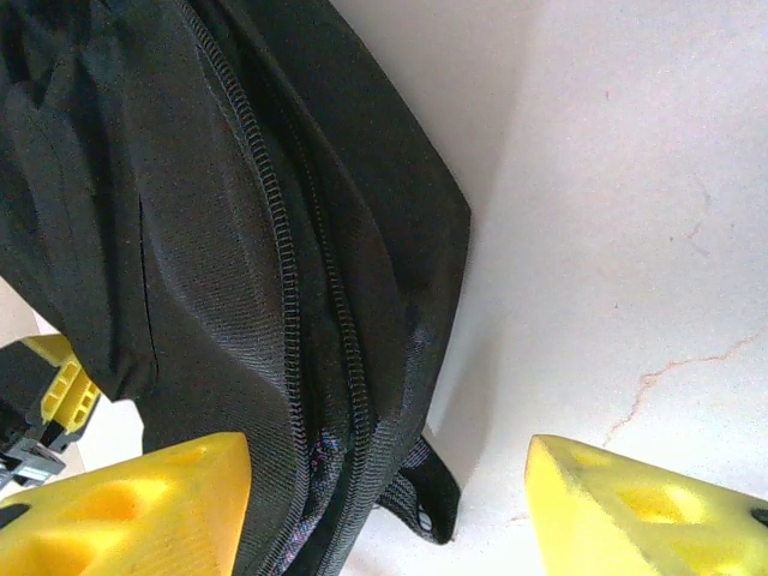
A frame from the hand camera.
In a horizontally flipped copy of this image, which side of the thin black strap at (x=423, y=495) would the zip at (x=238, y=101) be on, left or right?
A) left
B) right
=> B
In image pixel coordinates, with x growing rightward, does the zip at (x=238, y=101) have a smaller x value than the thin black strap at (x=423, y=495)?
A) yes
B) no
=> A
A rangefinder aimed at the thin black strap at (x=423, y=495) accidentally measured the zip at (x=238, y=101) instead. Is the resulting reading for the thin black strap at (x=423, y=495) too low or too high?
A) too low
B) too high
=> A
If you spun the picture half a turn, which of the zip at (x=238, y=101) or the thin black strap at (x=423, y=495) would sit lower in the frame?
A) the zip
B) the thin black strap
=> A
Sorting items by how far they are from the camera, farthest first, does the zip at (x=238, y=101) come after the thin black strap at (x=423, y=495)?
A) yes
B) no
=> A
